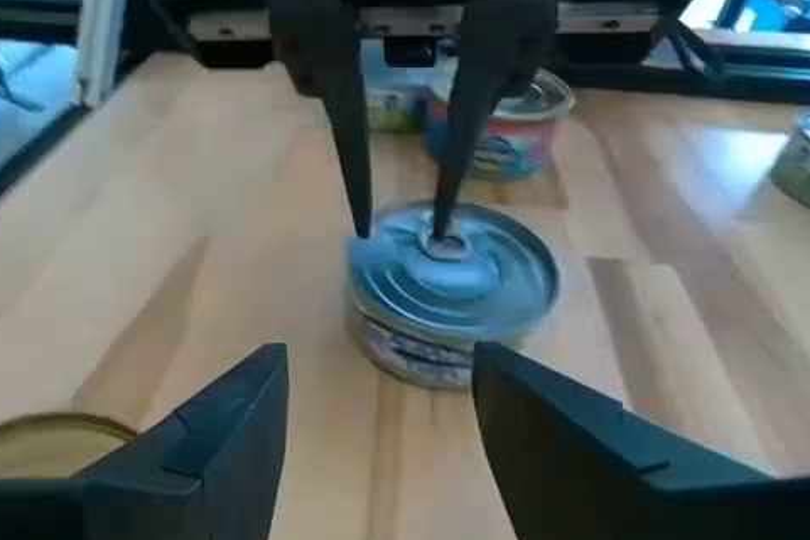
Robot, how far forward along the gripper's pointing direction is the short round silver-blue tin at pixel x=449, y=296 from your fingertips? Report lengths in cm.

About 10 centimeters

Which way should the end effector shift to line up with the short round silver-blue tin at pixel x=449, y=296, left or right?

Right

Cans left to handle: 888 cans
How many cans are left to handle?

888 cans

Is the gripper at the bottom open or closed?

The gripper is open.

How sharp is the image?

The image is somewhat blurry and soft.

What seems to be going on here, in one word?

Grasping

